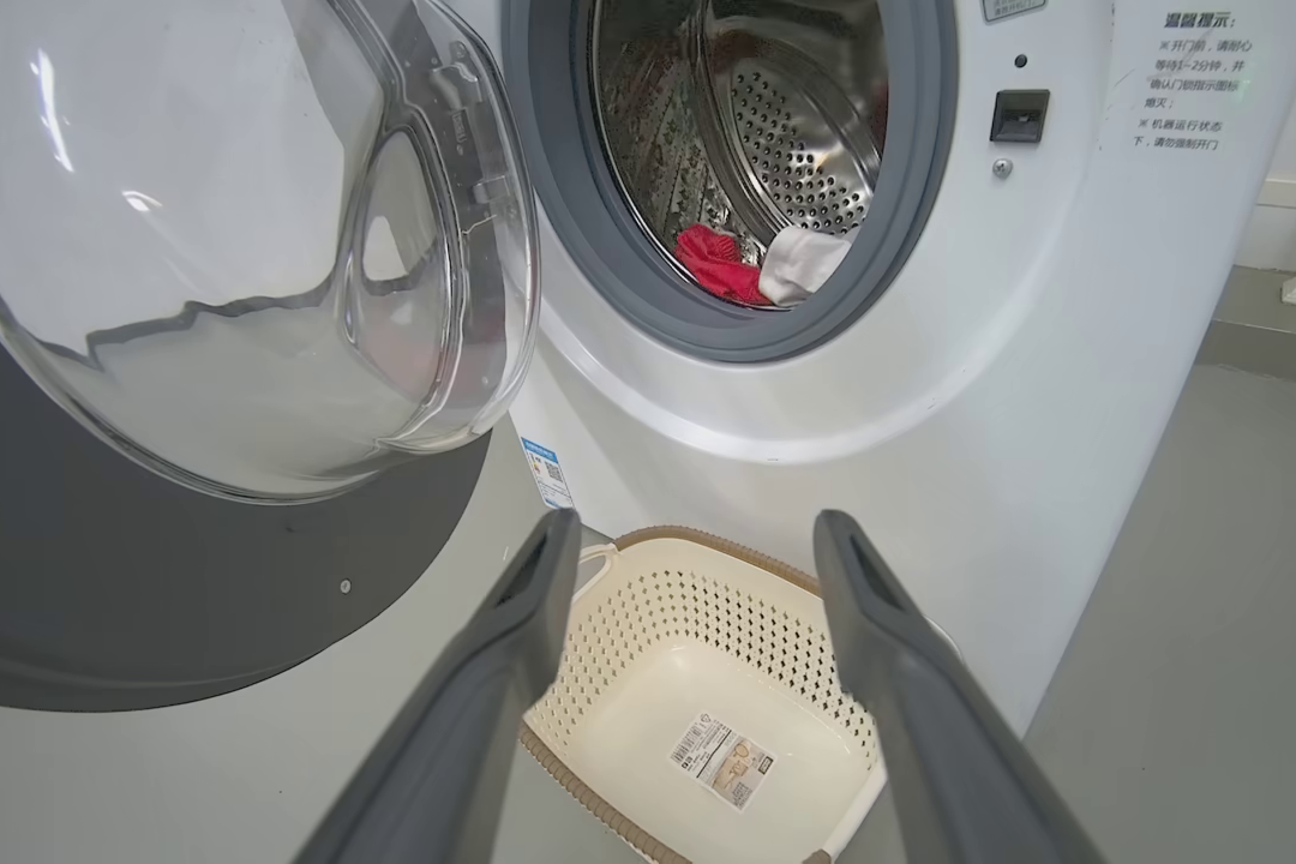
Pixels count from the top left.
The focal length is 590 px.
Query: Estimate the paper label near (x=718, y=757)'s real width, not how big it looks in the image.
Result: 5.4 centimetres
Query: Next: overall length of the paper label near (x=718, y=757).
Result: 8.2 centimetres
Query: Tell me the distance from the viewpoint to the paper label near (x=718, y=757).
Result: 54.0 centimetres
